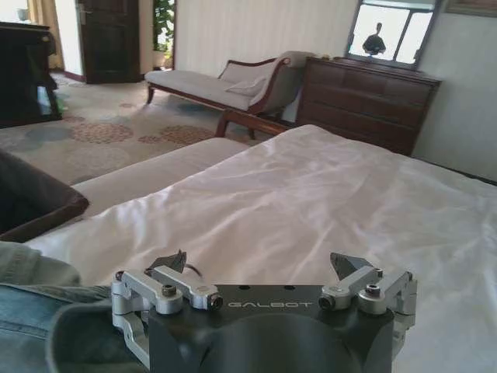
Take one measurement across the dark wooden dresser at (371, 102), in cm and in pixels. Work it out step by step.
Actual size ≈ 112.2 cm
Endpoints: (304, 83), (424, 117)
Apparent size = √((424 - 304)² + (117 - 83)²) = 125 px
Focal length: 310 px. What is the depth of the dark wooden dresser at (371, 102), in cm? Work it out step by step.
Depth = focal length × actual size / apparent size = 310 × 112.2 / 125 = 278.3 cm
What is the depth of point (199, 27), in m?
4.00
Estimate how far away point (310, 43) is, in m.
3.32
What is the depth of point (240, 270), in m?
0.61
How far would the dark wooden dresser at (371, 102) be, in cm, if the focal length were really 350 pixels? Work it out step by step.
Depth = focal length × actual size / apparent size = 350 × 112.2 / 125 = 314.2 cm
